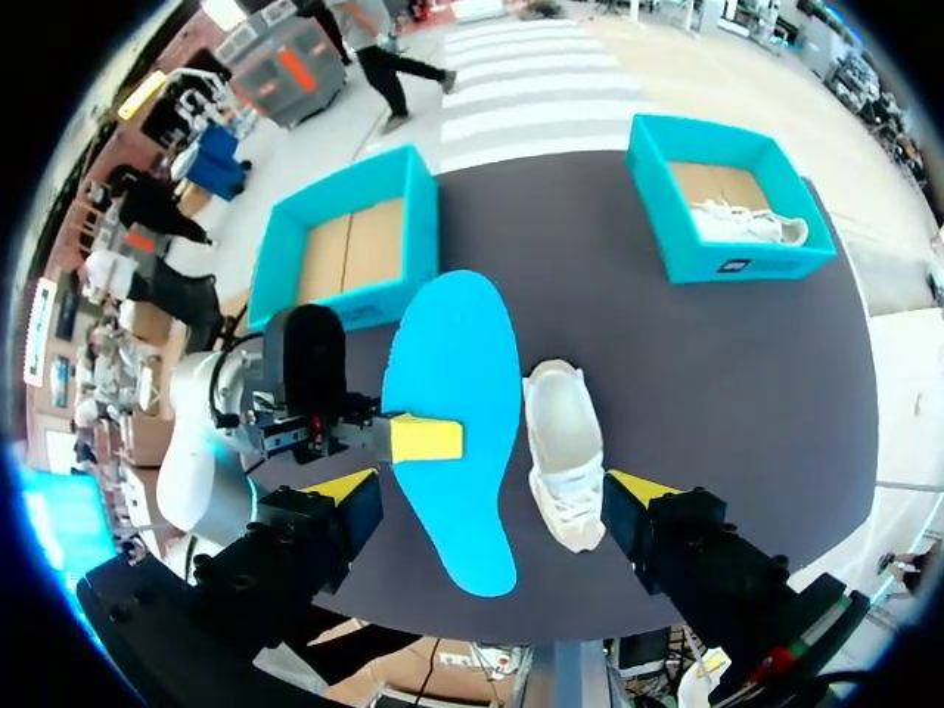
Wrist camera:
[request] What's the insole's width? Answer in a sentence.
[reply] The estimated width of the insole is 2.7 inches.
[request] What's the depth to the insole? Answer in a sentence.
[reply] The distance from the camera to the insole is 7.0 inches.
